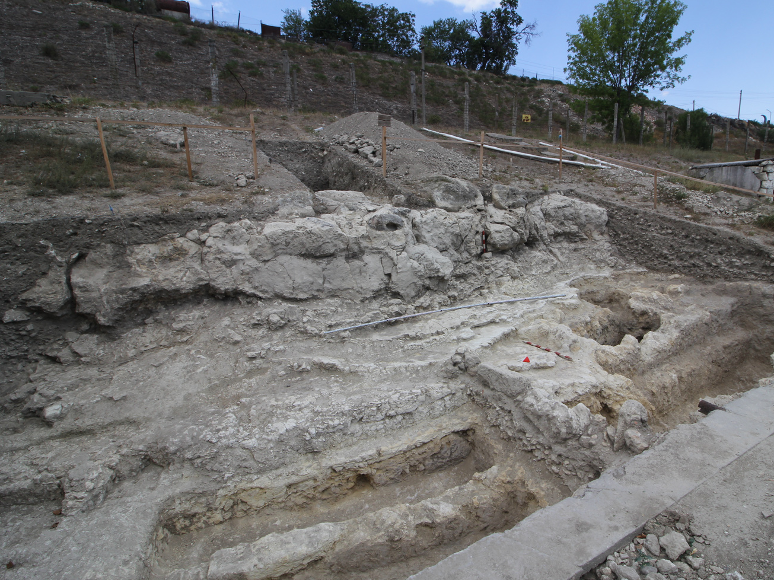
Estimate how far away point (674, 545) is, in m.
3.135
